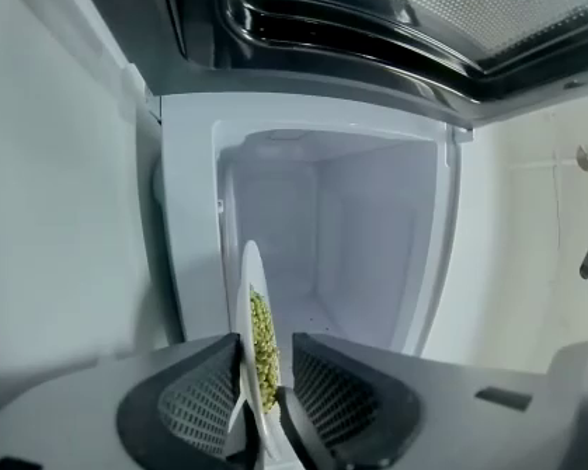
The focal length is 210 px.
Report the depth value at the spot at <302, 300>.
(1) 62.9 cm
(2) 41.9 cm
2
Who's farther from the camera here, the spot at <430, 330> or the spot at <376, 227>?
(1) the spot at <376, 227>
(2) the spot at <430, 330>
1
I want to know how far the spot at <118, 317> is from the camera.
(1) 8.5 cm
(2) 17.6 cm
1
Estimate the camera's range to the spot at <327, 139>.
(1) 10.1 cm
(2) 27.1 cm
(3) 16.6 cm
2
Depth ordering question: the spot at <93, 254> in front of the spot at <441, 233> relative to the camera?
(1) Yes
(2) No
1
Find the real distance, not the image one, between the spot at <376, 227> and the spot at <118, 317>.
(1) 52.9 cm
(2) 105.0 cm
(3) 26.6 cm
3
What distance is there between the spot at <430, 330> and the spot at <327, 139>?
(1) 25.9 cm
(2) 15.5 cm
1
